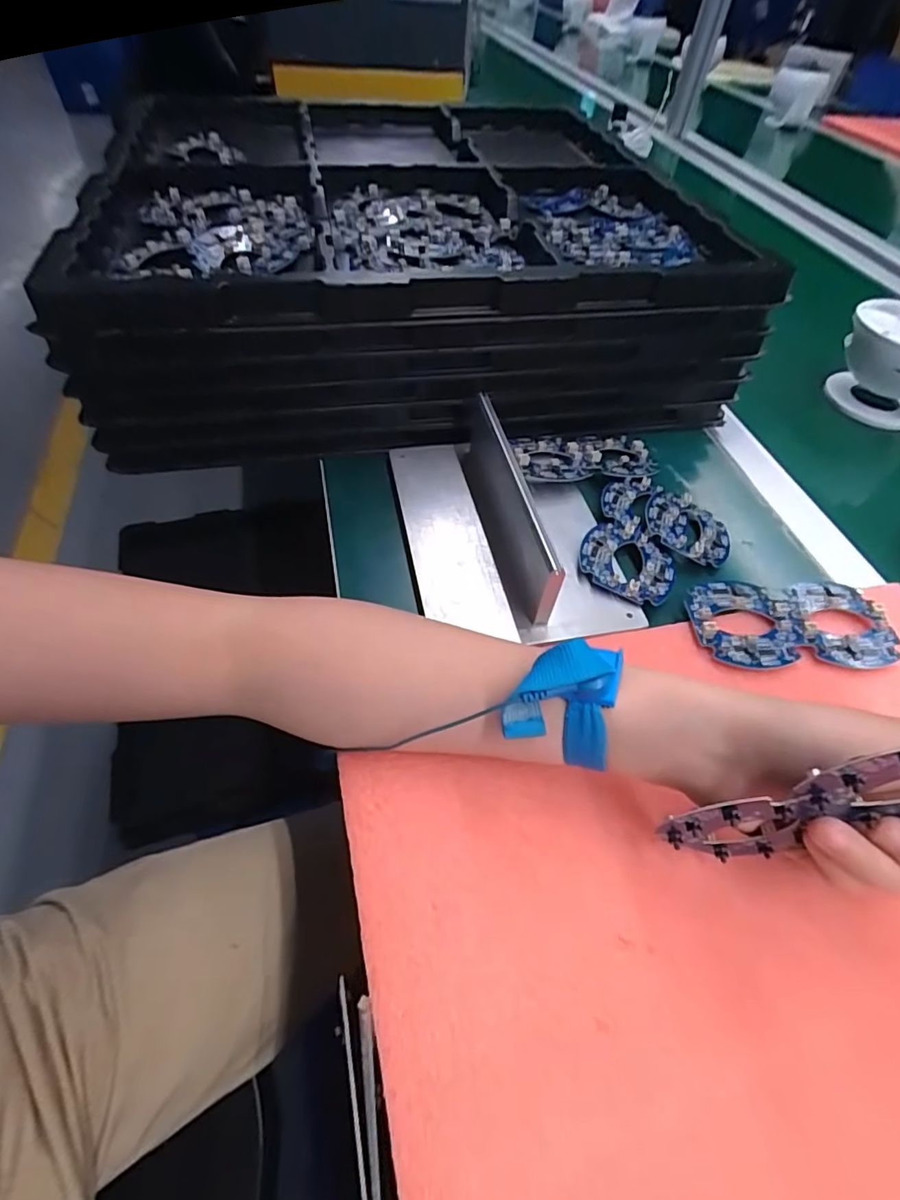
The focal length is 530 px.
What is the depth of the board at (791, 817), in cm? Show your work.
Edge pixels: (659, 837), (899, 766)
Physical size ≈ 9.5 cm
Size in pixels = √((899 − 659)² + (837 − 766)²) = 250 px
Depth = focal length × physical size / size in pixels = 530 × 9.5 / 250 = 20.1 cm
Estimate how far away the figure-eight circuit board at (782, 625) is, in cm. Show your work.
Edge pixels: (690, 624), (891, 627)
Physical size ≈ 12.9 cm
Size in pixels = √((891 − 690)² + (627 − 624)²) = 201 px
Depth = focal length × physical size / size in pixels = 530 × 12.9 / 201 = 34.0 cm
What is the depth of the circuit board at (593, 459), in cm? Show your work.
Edge pixels: (516, 459), (652, 457)
Physical size ≈ 11.0 cm
Size in pixels = √((652 − 516)² + (459 − 457)²) = 136 px
Depth = focal length × physical size / size in pixels = 530 × 11.0 / 136 = 42.9 cm
